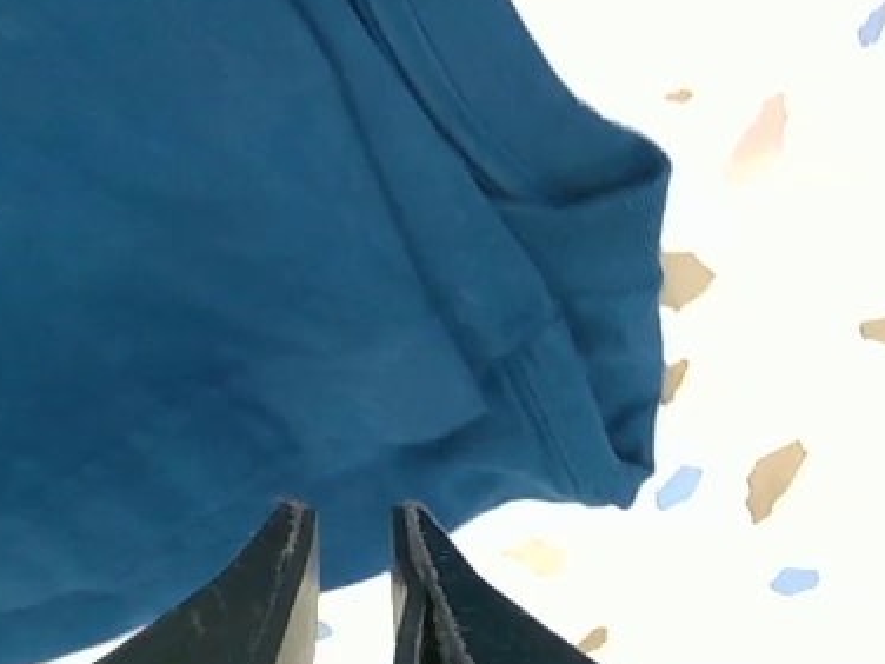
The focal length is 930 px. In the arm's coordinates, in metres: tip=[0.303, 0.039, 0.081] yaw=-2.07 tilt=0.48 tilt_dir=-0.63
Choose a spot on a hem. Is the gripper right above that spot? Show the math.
Hem: at (441, 48)
Where the gripper would land: (334, 377)
Error right in the image ≈ 0.023 m
Error up in the image ≈ 0.069 m
Image right, in the arm's axes = (cos(yaw), sin(yaw)) = (cos(-2.07), sin(-2.07)) = (-0.479, -0.878)
Image up, in the arm's axes = (-sin(yaw), cos(yaw)) = (0.878, -0.479)
Move = error right × image right + error up × image up = 0.023 × (-0.479, -0.878) + 0.069 × (0.878, -0.479) = (0.050, -0.053) m
New position = tip + move = (0.303, 0.039) + (0.050, -0.053) = (0.353, -0.014) m
Distance to move = √(0.050² + (-0.053)²) = 0.073 m
Lined up (within 0.02 m)? 0.073 ≥ 0.02, so no
